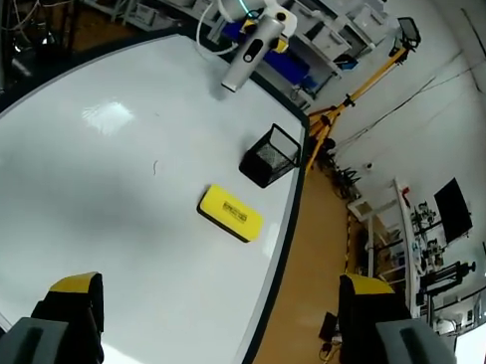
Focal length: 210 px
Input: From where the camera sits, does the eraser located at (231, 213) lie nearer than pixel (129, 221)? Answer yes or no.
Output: no
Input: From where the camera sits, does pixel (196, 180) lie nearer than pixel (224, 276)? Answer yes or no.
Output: no
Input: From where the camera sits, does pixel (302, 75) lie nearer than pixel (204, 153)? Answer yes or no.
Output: no
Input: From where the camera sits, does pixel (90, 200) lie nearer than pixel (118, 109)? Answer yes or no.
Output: yes
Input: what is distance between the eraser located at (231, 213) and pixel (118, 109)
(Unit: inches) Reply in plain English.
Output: ~11.1 in
